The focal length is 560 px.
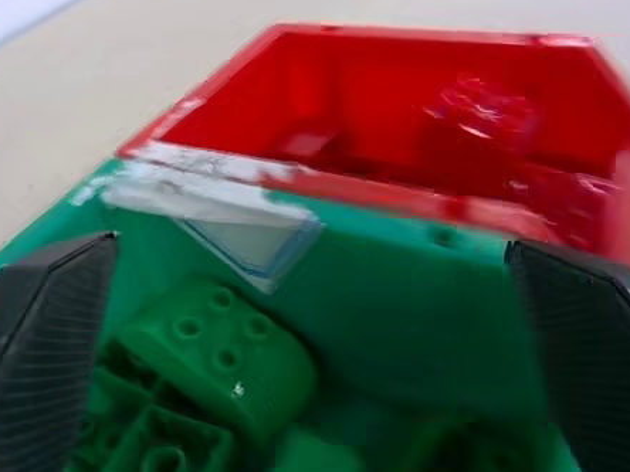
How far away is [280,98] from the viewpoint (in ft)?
0.887

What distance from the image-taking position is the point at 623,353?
2.83 inches

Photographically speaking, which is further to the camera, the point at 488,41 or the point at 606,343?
the point at 488,41

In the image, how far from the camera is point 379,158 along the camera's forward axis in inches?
10.85

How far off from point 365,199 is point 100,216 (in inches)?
3.59

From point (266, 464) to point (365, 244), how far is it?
2.97 inches

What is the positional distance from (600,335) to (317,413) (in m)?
0.130

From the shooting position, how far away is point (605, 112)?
224 millimetres

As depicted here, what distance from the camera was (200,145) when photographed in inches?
9.00

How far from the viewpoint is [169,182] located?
0.607 feet

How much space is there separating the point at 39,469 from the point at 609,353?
0.073m

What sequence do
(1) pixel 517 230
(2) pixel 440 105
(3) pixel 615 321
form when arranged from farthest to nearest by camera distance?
1. (2) pixel 440 105
2. (1) pixel 517 230
3. (3) pixel 615 321

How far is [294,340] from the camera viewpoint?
18.7 centimetres

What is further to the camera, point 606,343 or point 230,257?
point 230,257

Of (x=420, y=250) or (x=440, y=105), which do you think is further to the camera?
(x=440, y=105)

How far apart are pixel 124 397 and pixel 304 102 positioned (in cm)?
16.7

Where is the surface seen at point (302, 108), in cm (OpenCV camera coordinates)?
(-0.6, -6.5, 28.2)

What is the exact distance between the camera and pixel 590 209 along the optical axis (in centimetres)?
18.8

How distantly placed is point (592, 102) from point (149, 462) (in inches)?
8.12

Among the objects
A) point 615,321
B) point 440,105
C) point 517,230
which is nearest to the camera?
point 615,321

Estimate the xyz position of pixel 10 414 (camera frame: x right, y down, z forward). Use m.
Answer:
(-0.034, 0.020, 0.060)

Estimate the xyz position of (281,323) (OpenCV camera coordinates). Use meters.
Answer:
(-0.012, 0.030, 0.194)

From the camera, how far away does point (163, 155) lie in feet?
0.645
